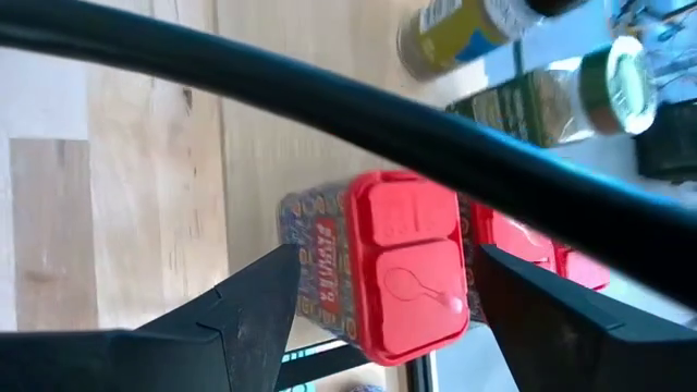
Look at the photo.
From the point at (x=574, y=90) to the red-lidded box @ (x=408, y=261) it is 0.121 m.
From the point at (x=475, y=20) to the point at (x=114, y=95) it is 0.268 m.
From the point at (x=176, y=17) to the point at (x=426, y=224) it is 0.300 m.
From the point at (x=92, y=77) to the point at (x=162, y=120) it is 0.056 m.
